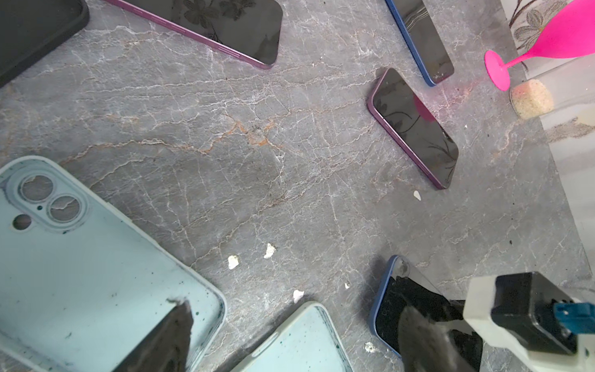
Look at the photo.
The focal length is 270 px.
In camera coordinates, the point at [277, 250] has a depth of 22.0 centimetres.
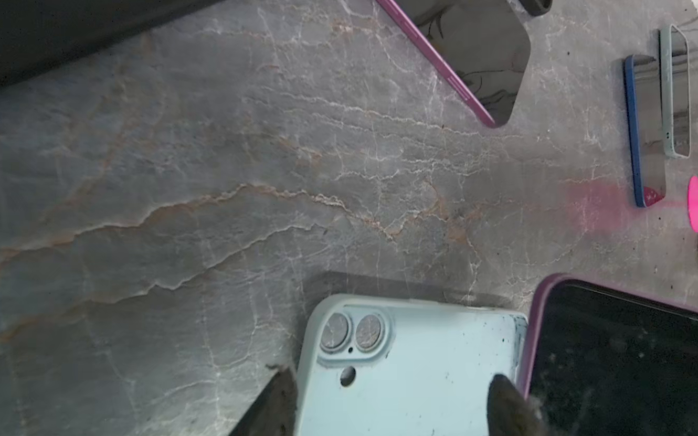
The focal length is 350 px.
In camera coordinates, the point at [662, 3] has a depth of 37.5 centimetres.
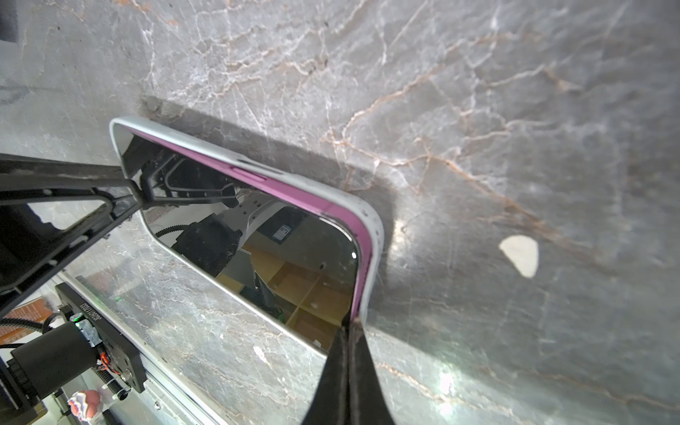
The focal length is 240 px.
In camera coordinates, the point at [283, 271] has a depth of 10.9 centimetres.
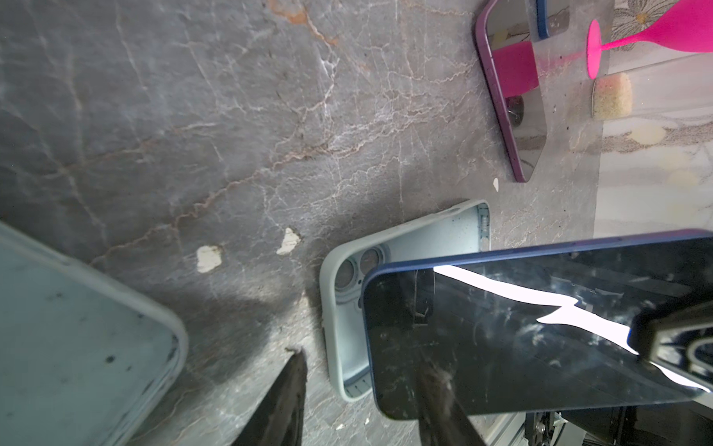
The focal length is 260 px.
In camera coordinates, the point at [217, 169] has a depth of 9.2 centimetres.
